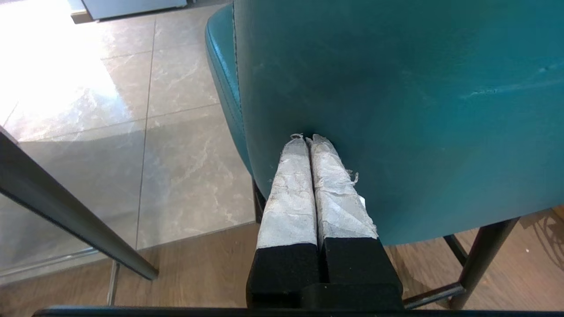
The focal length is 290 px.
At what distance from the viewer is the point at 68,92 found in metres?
1.331

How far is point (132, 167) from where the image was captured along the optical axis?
1033mm

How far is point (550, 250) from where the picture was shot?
753 mm

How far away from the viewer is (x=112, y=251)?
58.6 centimetres

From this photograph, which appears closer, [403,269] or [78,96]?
[403,269]

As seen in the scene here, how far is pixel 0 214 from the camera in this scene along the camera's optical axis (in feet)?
3.014

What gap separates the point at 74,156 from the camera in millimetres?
1082

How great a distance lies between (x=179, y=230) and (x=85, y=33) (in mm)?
1543

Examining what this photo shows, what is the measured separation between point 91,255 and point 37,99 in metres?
0.935

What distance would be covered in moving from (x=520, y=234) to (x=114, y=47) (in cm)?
195.4

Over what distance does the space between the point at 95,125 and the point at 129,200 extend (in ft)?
1.495

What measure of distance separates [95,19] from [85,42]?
29.1 cm

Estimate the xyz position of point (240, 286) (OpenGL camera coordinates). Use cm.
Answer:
(-11.2, -32.9, -75.4)

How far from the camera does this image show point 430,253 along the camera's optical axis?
30.29 inches

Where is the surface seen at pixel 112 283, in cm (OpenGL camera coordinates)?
(-45.8, -32.5, -76.2)

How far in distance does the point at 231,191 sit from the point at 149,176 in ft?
1.012

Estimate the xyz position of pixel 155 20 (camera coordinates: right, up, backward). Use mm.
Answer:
(-783, 876, -1754)

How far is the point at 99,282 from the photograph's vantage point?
773 millimetres

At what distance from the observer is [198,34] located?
162.0 cm
